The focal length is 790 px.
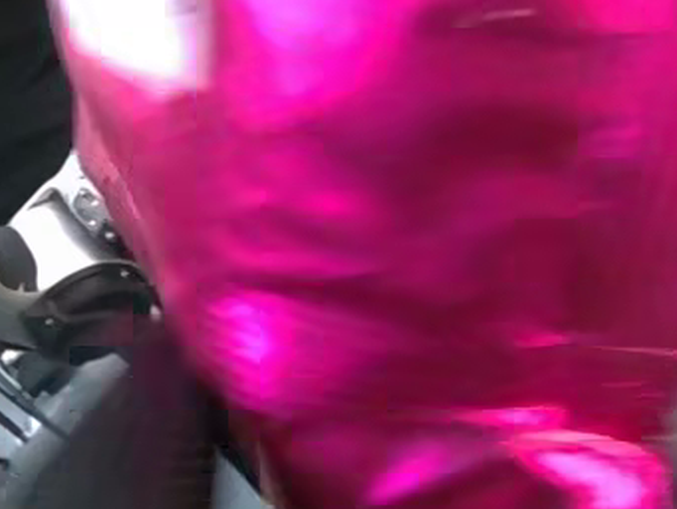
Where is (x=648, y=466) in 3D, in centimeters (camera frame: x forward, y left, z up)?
(6.4, -2.5, -1.7)

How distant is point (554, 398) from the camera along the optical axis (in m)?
0.066

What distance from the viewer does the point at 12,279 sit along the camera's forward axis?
0.357 metres

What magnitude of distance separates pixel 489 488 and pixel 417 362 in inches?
0.45

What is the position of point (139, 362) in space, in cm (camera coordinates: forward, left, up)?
(7.3, 1.9, -1.0)

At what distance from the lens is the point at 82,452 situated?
0.067 m

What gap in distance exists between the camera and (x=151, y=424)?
0.221 feet

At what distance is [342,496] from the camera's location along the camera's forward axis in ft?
0.224

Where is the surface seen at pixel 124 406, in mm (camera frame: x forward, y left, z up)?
(69, 19, -13)

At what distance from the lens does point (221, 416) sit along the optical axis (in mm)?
72

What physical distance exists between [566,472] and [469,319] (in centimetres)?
1.4

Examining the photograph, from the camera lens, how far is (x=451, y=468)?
6.4 cm

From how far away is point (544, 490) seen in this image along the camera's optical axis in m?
0.063

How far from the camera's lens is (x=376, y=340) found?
63 millimetres
